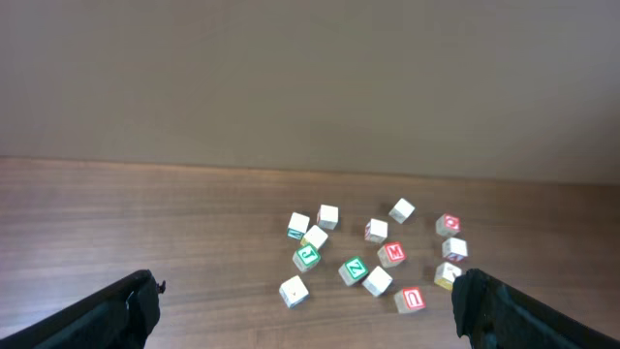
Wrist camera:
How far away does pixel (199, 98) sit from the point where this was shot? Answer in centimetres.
Roughly 45.9 cm.
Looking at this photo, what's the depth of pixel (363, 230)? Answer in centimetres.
Roughly 57.0 cm.
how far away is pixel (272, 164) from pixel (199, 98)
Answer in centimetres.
Roughly 19.2 cm.
